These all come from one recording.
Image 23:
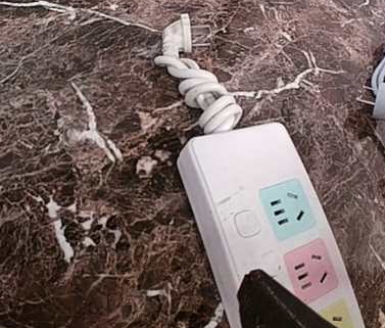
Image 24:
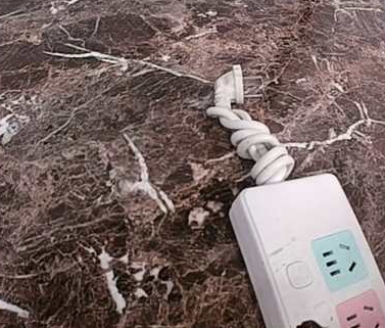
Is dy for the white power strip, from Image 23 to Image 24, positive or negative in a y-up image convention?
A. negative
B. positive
A
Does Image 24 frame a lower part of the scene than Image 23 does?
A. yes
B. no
B
